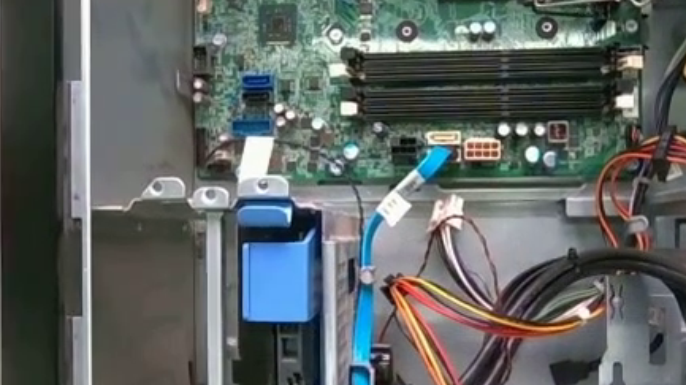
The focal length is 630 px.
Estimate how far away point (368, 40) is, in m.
0.345
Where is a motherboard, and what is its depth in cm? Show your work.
Pixel: (379, 19)
Edges: (197, 11), (640, 11)
Span in the image = 640 − 197 = 443 px
Real span ≈ 24.1 cm
Depth = focal length × real span / span in the image = 630 × 24.1 / 443 = 34.3 cm
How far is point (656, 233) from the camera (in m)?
0.311
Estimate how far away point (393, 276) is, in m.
0.321
